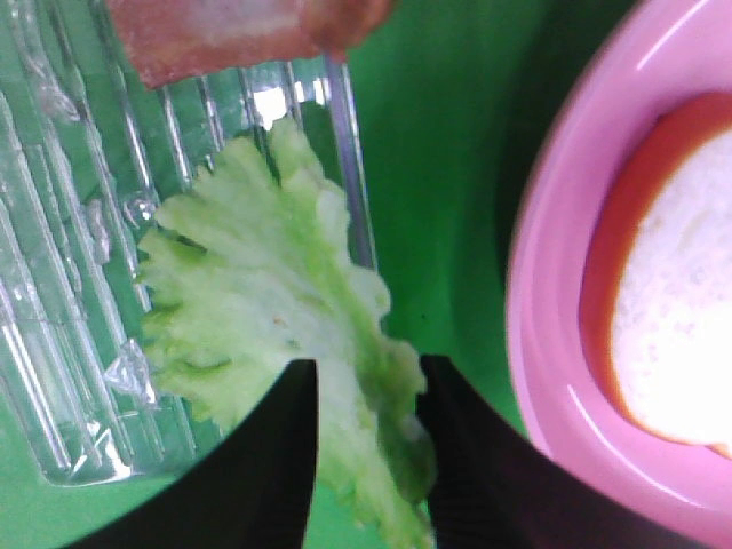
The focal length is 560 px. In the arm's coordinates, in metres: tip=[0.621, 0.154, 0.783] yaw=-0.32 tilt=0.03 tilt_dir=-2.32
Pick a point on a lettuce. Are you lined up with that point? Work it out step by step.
Lettuce: at (249, 273)
Spot straight below the gripper: (363, 292)
Gap right in the picture ≈ -0.030 m
Gap up in the picture ≈ 0.011 m
Picture right, in the arm's axes = (cos(yaw), sin(yaw)) = (cos(-0.32), sin(-0.32)) = (0.949, -0.315)
Picture up, in the arm's axes = (-sin(yaw), cos(yaw)) = (0.315, 0.949)
Move = gap right * picture right + gap up * picture up = -0.030 * (0.949, -0.315) + 0.011 * (0.315, 0.949) = (-0.025, 0.020) m
New position = tip + move = (0.621, 0.154) + (-0.025, 0.020) = (0.596, 0.174) m
Length of the move = sqrt((-0.025)^2 + 0.020^2) = 0.032 m
Lined up (within 0.02 m)? 0.032 >= 0.02, so no
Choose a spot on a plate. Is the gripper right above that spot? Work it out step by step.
Plate: at (667, 54)
Spot straight below the gripper: (363, 292)
Gap right in the picture ≈ 0.069 m
Gap up in the picture ≈ 0.069 m
Picture right, in the arm's axes = (cos(yaw), sin(yaw)) = (cos(-0.32), sin(-0.32)) = (0.949, -0.315)
Picture up, in the arm's axes = (-sin(yaw), cos(yaw)) = (0.315, 0.949)
Move = gap right * picture right + gap up * picture up = 0.069 * (0.949, -0.315) + 0.069 * (0.315, 0.949) = (0.087, 0.044) m
New position = tip + move = (0.621, 0.154) + (0.087, 0.044) = (0.708, 0.198) m
Length of the move = sqrt(0.087^2 + 0.044^2) = 0.097 m
Lined up (within 0.02 m)? 0.097 >= 0.02, so no
